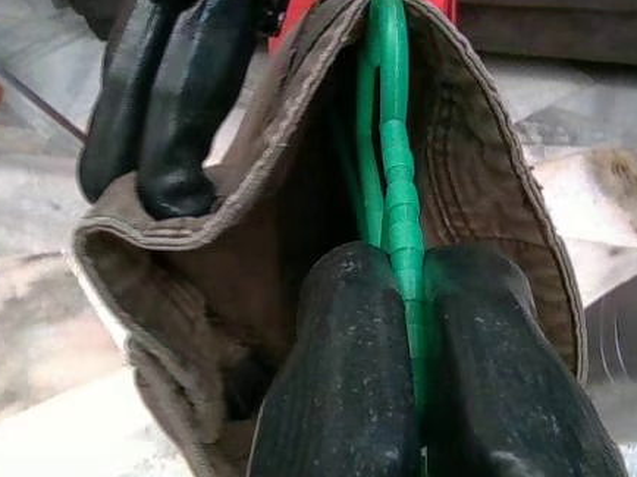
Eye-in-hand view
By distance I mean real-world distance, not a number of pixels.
### What is the Euclidean distance between point (567, 140) and point (169, 75)? Round it. Answer in a sentence.
As the crow flies, point (567, 140) to point (169, 75) is 46 in.

### What is the Euclidean distance between point (508, 124) and point (558, 104)? Round it. Answer in a sentence.
As the crow flies, point (508, 124) to point (558, 104) is 50 in.

### What is the Euclidean distance between point (443, 329) and point (631, 464)? Round it. Answer in a sentence.
As the crow flies, point (443, 329) to point (631, 464) is 35 in.

### What's the camera depth reading for point (567, 140)? Round it. Answer in a sentence.
The camera depth at point (567, 140) is 47 in.

### Give me the depth of point (443, 329). Round it. Answer in a sentence.
In this image, the depth of point (443, 329) is roughly 3 in.

